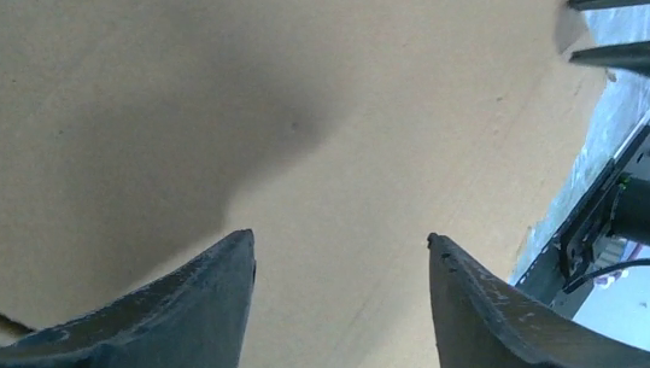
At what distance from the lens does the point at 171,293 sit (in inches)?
3.88

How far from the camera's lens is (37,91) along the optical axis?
12.5cm

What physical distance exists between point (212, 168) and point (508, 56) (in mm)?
151

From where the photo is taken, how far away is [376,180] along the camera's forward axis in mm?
200

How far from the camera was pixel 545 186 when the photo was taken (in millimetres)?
278

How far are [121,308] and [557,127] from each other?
0.251m

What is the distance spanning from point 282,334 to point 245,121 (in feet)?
0.257

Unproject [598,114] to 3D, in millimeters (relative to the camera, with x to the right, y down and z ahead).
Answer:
(251, -64, 457)

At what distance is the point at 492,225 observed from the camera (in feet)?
0.835

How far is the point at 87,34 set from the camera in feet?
0.420

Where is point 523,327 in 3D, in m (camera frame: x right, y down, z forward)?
(0.032, 0.023, 0.080)

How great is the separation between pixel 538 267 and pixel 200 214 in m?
0.373

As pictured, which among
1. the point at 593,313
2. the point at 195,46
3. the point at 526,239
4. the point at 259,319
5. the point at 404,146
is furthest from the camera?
the point at 593,313

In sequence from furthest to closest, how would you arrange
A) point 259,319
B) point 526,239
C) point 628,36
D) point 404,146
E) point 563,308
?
1. point 563,308
2. point 628,36
3. point 526,239
4. point 404,146
5. point 259,319

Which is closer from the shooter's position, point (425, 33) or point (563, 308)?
point (425, 33)

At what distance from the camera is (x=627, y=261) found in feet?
1.667

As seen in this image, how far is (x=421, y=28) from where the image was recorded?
197mm

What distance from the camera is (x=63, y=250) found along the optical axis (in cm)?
13.6

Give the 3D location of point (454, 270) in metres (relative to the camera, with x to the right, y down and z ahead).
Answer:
(0.028, 0.018, 0.109)

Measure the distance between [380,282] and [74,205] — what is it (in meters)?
0.122

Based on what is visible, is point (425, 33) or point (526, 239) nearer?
point (425, 33)

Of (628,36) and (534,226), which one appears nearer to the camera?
(534,226)

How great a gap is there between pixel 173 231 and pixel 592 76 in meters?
0.251
